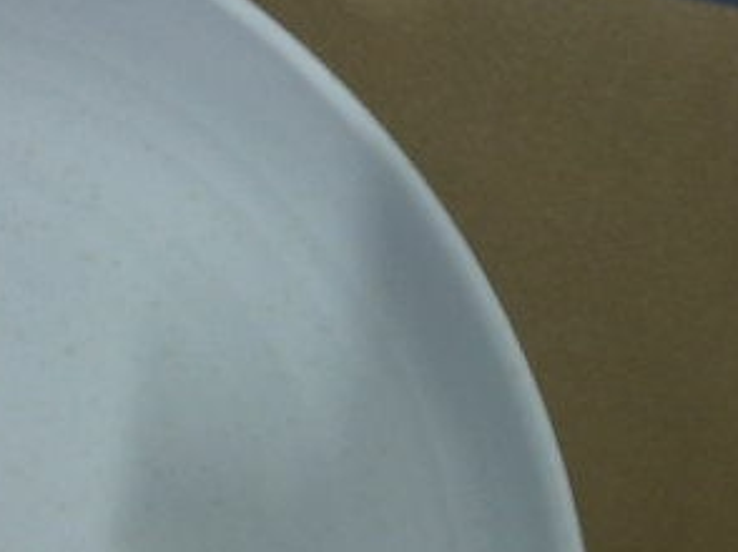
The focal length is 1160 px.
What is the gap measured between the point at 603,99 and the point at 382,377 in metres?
0.053

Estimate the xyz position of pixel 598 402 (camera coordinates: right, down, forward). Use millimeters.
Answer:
(34, 19, 171)

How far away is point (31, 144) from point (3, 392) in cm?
3.7

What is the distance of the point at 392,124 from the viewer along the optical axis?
0.175 m

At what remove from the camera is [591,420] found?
17.1 centimetres

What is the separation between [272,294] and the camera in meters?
0.165

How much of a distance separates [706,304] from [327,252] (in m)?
0.057

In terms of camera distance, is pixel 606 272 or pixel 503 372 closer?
pixel 503 372

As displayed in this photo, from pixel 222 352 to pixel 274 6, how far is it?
53mm

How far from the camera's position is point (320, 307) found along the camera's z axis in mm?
162

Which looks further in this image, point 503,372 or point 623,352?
point 623,352

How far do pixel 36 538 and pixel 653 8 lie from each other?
0.398 feet

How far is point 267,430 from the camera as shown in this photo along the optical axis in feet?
0.556

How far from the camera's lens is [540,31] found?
173 millimetres

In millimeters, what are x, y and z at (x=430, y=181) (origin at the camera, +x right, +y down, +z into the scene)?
(9, -14, 175)

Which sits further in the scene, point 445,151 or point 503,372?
point 445,151

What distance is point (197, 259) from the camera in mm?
168

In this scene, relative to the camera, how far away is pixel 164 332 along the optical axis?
0.563 ft

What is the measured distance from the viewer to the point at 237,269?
0.546 ft

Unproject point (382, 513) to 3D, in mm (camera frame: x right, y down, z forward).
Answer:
(2, 34, 164)

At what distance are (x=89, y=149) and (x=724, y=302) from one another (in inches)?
3.74
